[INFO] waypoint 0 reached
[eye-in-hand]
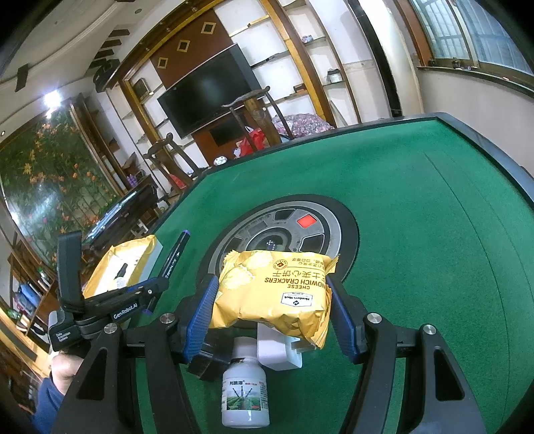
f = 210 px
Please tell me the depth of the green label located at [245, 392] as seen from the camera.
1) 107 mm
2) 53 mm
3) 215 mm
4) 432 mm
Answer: 1
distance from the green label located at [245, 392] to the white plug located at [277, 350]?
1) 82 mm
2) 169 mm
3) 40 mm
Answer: 3
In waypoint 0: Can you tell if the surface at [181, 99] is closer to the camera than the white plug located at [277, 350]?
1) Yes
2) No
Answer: 2
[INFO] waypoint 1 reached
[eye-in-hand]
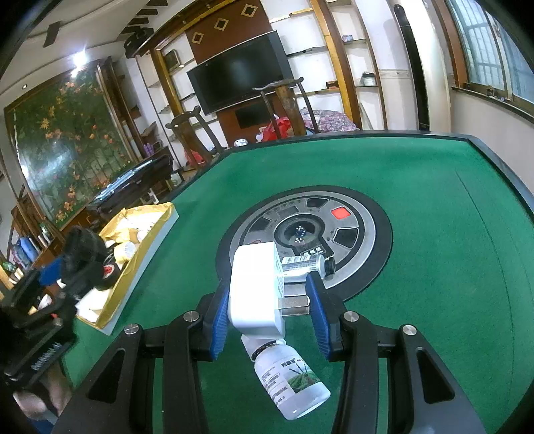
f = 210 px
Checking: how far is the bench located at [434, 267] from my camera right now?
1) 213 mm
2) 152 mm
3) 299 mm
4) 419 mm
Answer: 2
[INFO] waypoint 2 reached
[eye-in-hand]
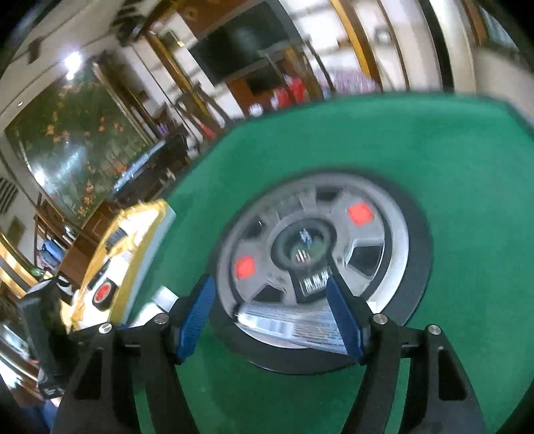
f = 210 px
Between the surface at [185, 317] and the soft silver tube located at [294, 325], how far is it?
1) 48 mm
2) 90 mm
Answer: 2
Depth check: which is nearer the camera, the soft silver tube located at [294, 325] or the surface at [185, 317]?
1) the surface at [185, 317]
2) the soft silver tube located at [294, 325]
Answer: 1
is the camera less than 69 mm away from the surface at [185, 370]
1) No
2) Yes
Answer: 1
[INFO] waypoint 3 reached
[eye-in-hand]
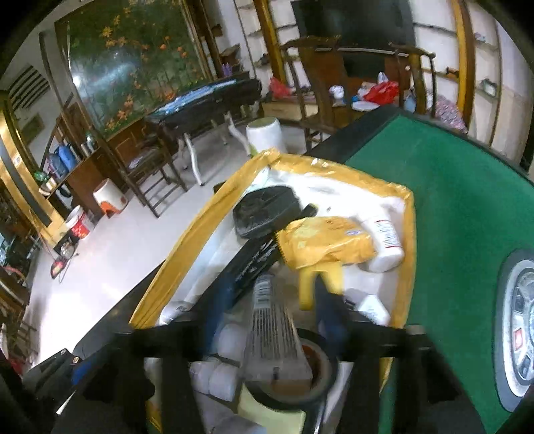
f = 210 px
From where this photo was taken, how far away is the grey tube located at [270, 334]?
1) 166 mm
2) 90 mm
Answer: 2
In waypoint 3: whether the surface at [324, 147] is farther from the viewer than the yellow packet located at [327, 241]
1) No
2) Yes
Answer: 2
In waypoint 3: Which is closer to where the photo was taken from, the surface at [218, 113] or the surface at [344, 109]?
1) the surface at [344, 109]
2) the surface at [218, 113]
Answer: 1
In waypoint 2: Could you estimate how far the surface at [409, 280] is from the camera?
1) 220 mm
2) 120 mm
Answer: 2
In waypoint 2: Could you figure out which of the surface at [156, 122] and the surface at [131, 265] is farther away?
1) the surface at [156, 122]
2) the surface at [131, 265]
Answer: 1
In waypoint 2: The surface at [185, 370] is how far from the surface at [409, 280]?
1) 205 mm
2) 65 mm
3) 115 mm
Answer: 1
